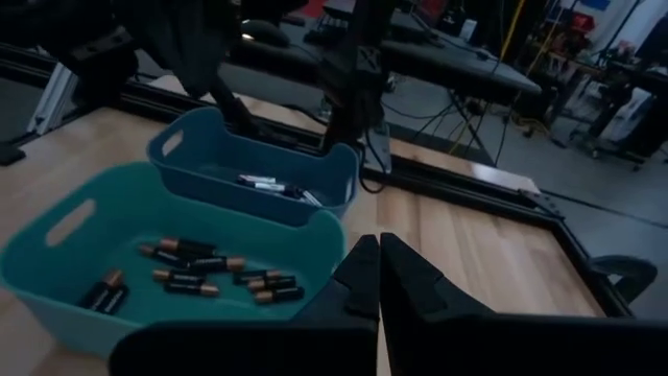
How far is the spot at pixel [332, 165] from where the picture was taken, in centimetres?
Close to 42.9 centimetres.
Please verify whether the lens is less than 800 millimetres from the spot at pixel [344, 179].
Yes.
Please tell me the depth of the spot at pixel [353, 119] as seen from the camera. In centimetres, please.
47.1 centimetres.
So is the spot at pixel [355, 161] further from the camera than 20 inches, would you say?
No.
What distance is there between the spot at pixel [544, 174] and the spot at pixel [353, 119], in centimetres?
Around 298.7 centimetres, point to point.
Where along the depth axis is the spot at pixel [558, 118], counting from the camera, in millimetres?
Maybe 4020 millimetres.
